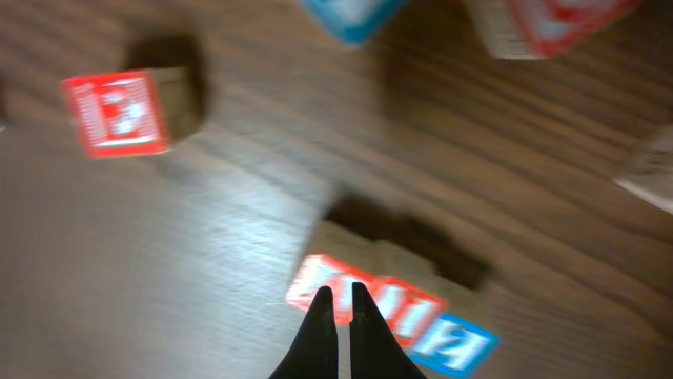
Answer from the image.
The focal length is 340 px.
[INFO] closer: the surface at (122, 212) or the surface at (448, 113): The surface at (448, 113)
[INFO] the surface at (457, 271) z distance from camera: 17.0 centimeters
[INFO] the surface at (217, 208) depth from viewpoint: 16.4 centimeters
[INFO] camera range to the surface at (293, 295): 14.5 centimeters
